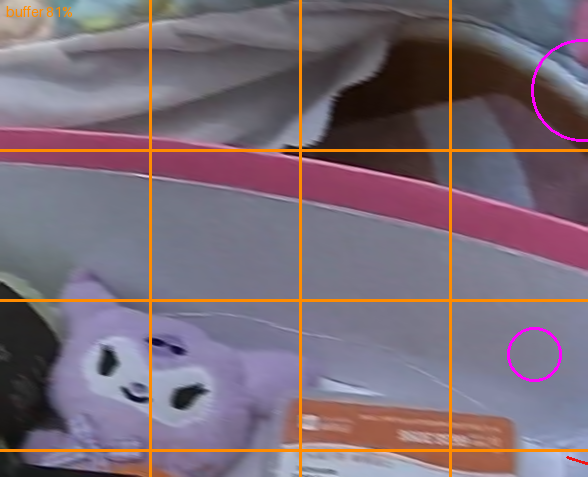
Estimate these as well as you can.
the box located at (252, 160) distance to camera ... 188 millimetres.
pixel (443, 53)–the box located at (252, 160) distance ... 90 millimetres.
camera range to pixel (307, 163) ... 183 millimetres.
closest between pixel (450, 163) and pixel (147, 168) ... Pixel (147, 168).
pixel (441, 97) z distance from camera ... 253 millimetres.
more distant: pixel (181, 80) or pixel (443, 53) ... Pixel (181, 80).
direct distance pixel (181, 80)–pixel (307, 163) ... 113 millimetres.
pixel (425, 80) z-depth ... 250 millimetres.
